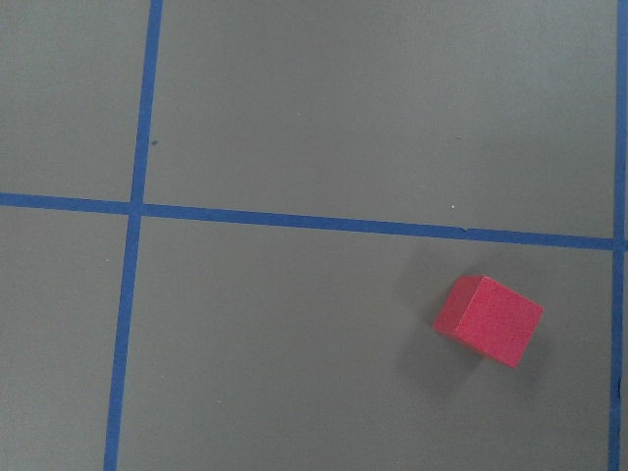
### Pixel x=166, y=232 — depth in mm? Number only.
363

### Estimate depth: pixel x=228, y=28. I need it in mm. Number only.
375

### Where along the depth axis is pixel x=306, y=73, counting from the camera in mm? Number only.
377

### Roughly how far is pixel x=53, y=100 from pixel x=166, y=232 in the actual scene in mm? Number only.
139

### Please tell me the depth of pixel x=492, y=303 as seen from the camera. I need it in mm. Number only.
327

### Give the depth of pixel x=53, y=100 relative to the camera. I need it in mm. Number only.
364

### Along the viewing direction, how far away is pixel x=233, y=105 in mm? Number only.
372

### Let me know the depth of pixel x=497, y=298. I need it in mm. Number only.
327

